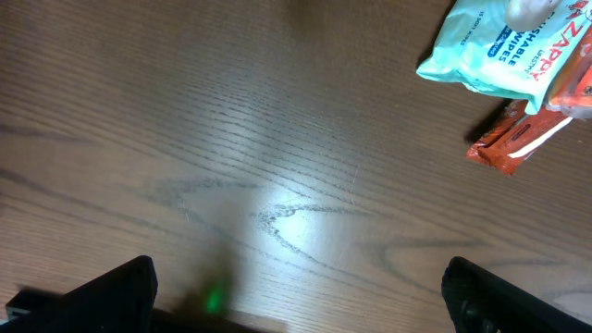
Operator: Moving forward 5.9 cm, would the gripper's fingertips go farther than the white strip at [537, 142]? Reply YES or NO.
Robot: NO
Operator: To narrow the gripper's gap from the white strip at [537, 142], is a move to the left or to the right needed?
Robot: right
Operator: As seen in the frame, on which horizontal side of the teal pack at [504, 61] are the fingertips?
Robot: left
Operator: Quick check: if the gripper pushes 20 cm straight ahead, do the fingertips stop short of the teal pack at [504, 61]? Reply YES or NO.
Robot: NO
